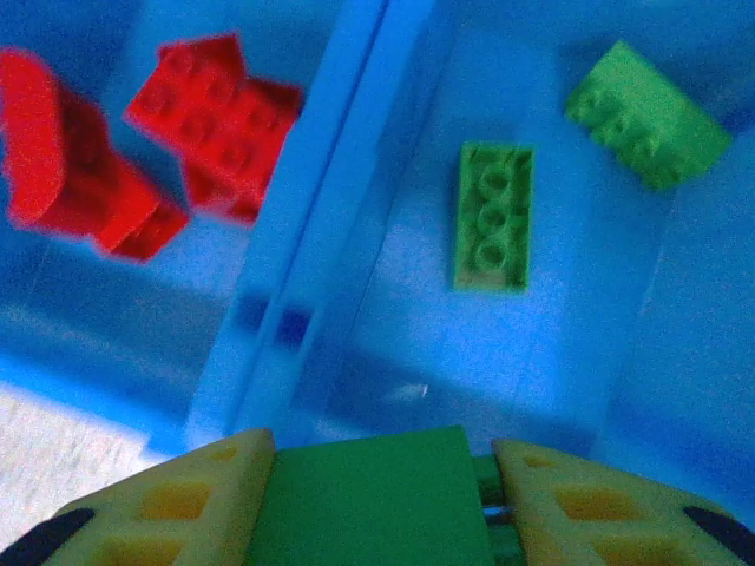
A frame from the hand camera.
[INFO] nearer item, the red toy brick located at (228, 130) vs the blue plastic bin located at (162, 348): the red toy brick
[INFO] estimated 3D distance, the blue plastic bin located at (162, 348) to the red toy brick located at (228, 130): 11.6 cm
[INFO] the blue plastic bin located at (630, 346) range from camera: 21.6 cm
